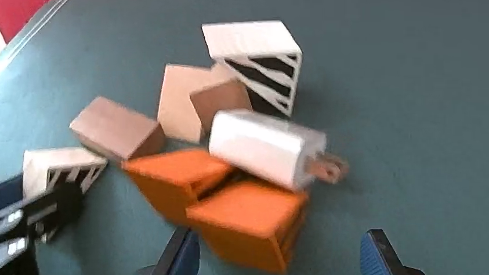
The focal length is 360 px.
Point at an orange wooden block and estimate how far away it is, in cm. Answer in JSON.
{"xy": [252, 223], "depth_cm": 11.7}
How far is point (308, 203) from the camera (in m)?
0.15
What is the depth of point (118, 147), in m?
0.17
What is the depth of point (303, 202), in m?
0.14
